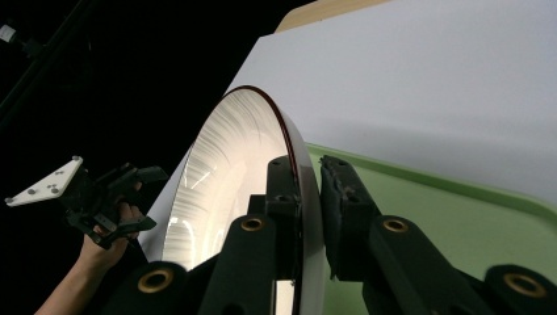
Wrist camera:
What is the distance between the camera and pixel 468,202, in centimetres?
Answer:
about 19.4 cm
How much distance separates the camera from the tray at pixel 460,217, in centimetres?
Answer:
about 19.3 cm
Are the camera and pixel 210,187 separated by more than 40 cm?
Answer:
no
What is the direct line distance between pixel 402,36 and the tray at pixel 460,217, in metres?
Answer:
about 0.217 m
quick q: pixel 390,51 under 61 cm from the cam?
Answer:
yes
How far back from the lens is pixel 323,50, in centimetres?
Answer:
about 41.9 cm
